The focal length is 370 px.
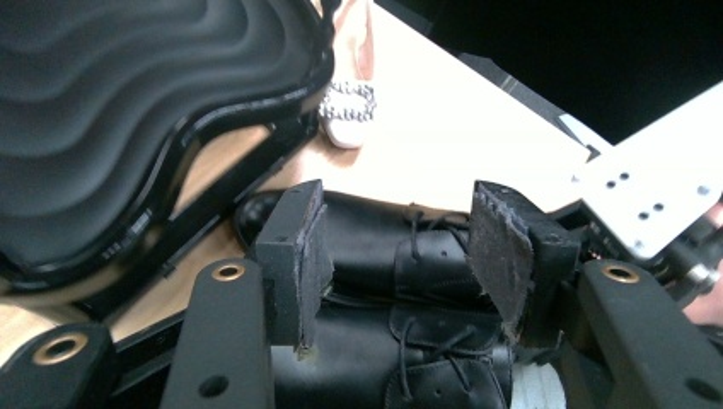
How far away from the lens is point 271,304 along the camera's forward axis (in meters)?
0.076

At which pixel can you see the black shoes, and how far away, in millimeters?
[375, 225], 295 millimeters

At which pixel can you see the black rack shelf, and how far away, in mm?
(109, 109), 213 mm

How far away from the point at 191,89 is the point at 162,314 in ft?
0.534

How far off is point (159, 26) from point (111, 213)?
136 mm

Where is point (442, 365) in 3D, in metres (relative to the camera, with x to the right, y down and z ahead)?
(0.051, 0.102, 0.234)

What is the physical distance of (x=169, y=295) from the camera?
27.8 centimetres

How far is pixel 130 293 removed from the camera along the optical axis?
0.855 ft

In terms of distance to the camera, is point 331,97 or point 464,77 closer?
point 331,97

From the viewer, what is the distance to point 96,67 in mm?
220

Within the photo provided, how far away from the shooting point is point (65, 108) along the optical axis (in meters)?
0.205

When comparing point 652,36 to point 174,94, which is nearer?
point 174,94

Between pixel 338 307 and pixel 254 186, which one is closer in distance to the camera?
pixel 338 307

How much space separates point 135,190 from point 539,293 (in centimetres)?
20.4

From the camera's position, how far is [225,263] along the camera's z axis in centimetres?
7.3

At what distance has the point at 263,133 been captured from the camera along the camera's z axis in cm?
36.8

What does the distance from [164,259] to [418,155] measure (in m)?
0.267

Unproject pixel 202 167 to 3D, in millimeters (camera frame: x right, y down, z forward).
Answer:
(-144, -33, 334)

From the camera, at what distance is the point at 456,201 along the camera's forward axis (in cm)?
39.2
